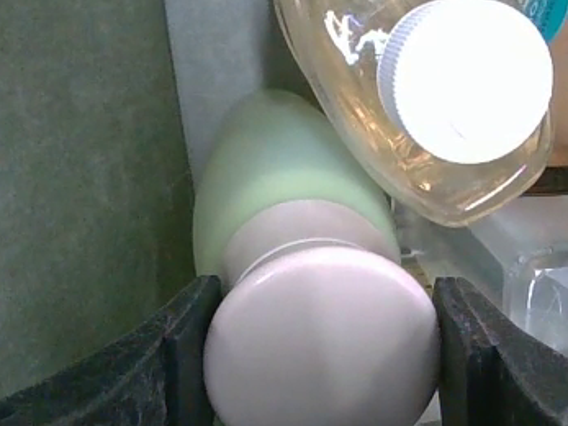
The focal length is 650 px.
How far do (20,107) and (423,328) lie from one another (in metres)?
0.111

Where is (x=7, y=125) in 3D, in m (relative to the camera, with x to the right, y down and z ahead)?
(-0.064, -0.021, 0.159)

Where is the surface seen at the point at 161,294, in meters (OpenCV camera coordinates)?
(-0.044, 0.030, 0.244)

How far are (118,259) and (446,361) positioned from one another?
0.418 feet

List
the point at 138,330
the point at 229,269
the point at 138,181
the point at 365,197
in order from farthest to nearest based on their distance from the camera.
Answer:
the point at 138,181 > the point at 365,197 > the point at 229,269 > the point at 138,330

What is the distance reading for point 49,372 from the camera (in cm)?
16.8

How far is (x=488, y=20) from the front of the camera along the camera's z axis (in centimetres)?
10.9

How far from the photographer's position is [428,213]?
163 millimetres

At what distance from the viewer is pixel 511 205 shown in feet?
0.571

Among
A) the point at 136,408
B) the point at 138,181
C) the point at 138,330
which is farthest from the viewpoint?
the point at 138,181

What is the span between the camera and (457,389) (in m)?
0.103

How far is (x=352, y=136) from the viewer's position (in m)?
0.156

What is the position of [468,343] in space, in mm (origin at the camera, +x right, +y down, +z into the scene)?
(29, 20, 98)

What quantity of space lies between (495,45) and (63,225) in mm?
125

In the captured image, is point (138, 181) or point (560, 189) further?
point (138, 181)

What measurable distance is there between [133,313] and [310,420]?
4.18 inches

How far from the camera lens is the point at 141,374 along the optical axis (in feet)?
0.303

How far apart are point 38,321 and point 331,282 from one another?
0.269 ft

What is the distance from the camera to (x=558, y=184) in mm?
183

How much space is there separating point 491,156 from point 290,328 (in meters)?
0.050

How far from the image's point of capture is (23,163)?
0.542 ft

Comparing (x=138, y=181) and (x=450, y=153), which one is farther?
(x=138, y=181)

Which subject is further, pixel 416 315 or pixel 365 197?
pixel 365 197
